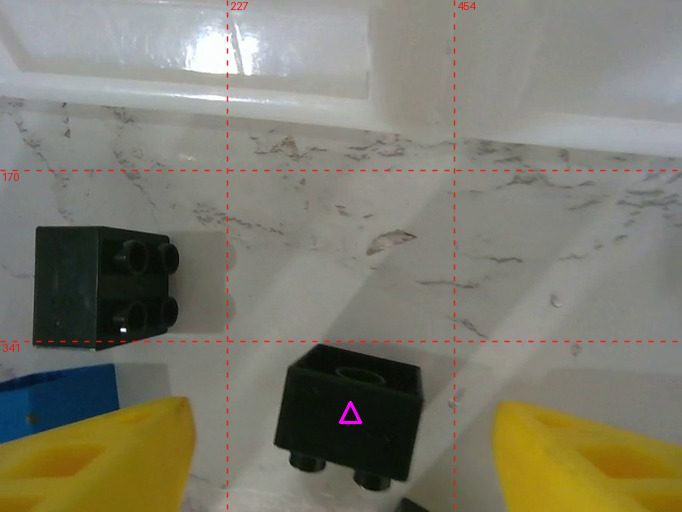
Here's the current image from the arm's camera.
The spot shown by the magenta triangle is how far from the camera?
approx. 3.6 inches
